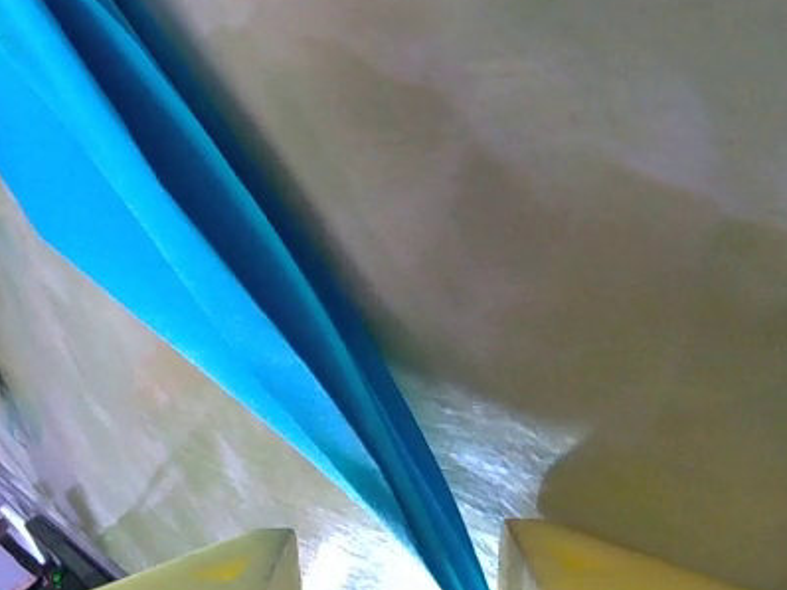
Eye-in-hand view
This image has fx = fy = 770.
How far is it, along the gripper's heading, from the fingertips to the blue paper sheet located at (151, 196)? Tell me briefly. Looks like 2.0cm.
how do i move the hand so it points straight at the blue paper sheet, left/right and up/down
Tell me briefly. Just 3.0cm left and 3.9cm up.
